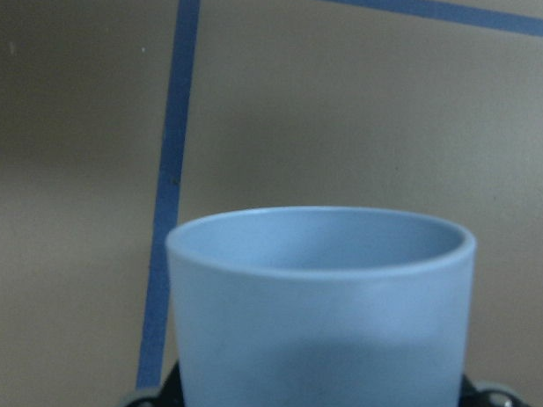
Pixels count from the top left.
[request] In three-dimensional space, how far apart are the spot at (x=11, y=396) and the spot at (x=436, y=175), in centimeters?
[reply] 21.8 cm
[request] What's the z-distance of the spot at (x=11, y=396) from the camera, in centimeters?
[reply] 17.5 cm
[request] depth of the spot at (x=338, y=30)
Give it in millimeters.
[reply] 202 mm
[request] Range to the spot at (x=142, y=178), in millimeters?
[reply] 187 mm
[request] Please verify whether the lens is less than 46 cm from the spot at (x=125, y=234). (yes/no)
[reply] Yes
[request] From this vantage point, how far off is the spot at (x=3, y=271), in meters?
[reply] 0.178 m
